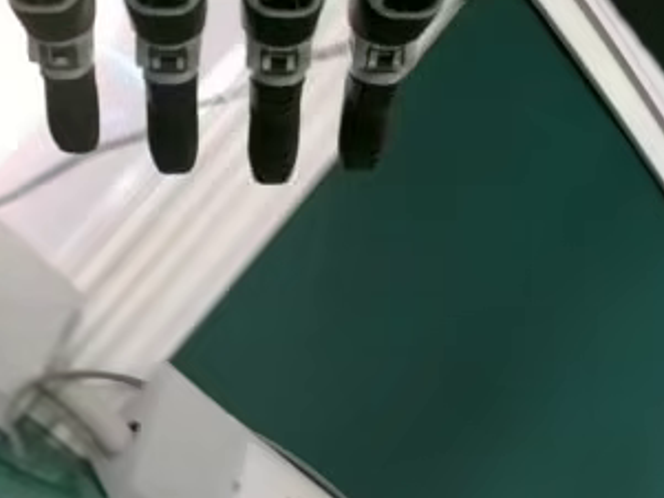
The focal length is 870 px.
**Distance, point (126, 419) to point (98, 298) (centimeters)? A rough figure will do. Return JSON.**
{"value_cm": 9}

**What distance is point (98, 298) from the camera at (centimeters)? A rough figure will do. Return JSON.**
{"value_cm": 57}

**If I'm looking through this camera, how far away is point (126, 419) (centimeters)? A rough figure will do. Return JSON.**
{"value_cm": 56}

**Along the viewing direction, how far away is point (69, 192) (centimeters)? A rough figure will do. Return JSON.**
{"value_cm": 56}

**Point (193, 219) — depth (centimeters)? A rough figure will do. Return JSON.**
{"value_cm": 60}

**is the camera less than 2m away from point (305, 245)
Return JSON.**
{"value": true}

